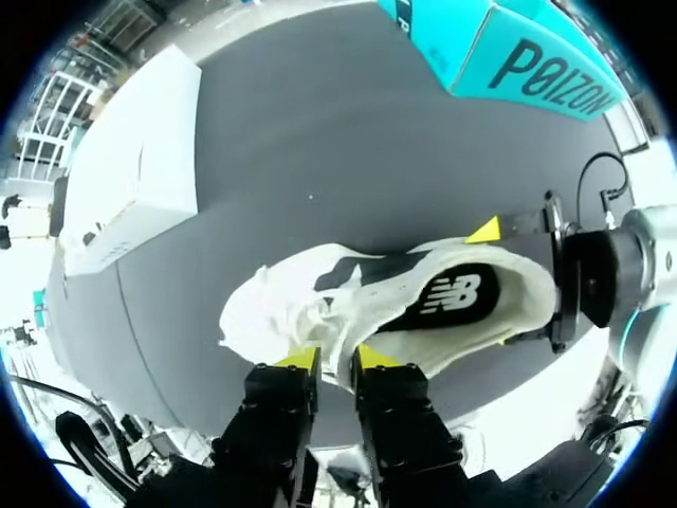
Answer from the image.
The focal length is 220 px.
Q1. Give me the range from the camera to the dark insole @ 450,300. I need it in millimeters. Answer in a sentence.
A1. The distance between the lens and the dark insole @ 450,300 is 180 mm.

Q2. I want to know how far point 212,290 is from the camera. I need it in millimeters. Answer in a sentence.
A2. In this image, the depth of point 212,290 is roughly 239 mm.

Q3. Need depth of point 428,93 from the camera. I need it in millimeters. Answer in a sentence.
A3. Measured from the camera, point 428,93 is 200 mm away.

